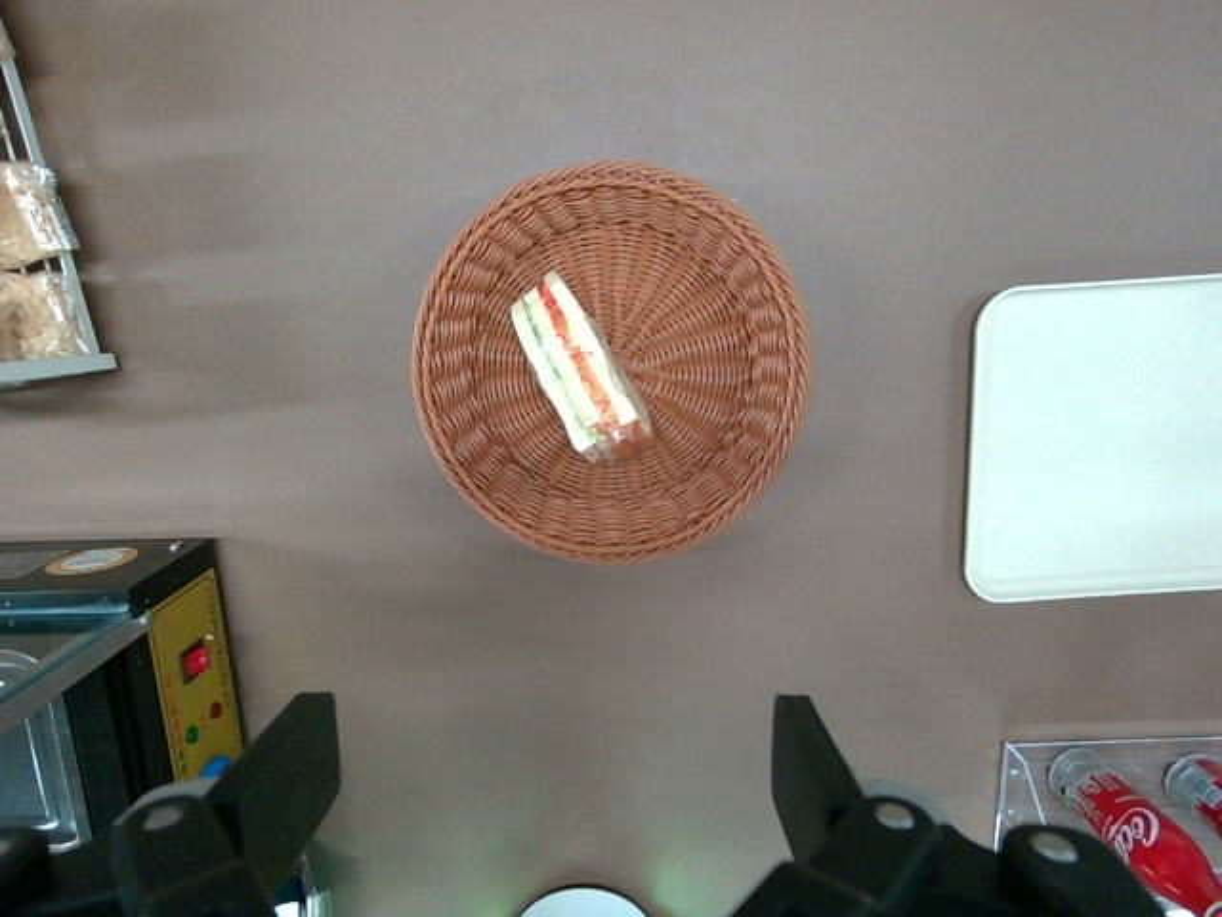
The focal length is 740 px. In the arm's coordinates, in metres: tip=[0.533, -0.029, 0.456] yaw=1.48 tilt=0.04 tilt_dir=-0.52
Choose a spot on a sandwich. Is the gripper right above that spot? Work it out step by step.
Sandwich: at (579, 365)
Going straight down, the gripper lands at: (601, 450)
Offset right in the image ≈ -0.015 m
Offset up in the image ≈ 0.053 m
Image right, in the arm's axes = (cos(yaw), sin(yaw)) = (cos(1.48), sin(1.48)) = (0.091, 0.996)
Image up, in the arm's axes = (-sin(yaw), cos(yaw)) = (-0.996, 0.091)
Move = offset right × image right + offset up × image up = -0.015 × (0.091, 0.996) + 0.053 × (-0.996, 0.091) = (-0.054, -0.010) m
Target = tip + move = (0.533, -0.029) + (-0.054, -0.010) = (0.479, -0.039) m
Distance to move = √((-0.054)² + (-0.010)²) = 0.055 m
Lined up (within 0.02 m)? 0.055 ≥ 0.02, so no
